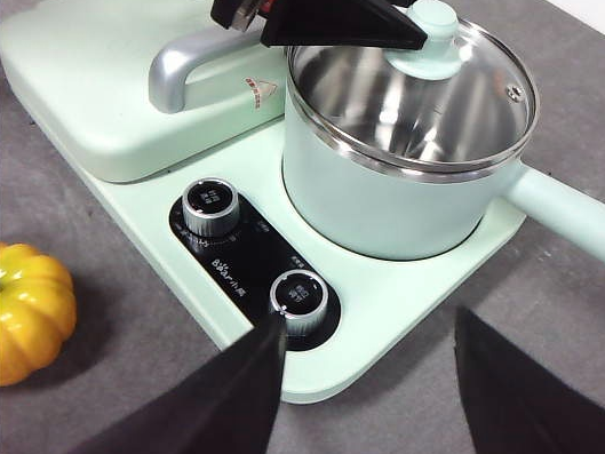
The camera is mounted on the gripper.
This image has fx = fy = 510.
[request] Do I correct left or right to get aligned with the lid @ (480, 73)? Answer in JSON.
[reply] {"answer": "right"}
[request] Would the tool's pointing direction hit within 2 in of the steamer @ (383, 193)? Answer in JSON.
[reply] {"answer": true}
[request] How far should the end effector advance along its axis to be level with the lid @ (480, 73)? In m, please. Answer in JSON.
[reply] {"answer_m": 0.241}
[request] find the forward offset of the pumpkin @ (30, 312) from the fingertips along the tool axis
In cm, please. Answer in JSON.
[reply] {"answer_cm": 13.8}
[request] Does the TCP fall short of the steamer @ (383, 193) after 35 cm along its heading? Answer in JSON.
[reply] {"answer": false}
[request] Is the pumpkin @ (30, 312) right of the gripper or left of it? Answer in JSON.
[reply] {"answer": "left"}
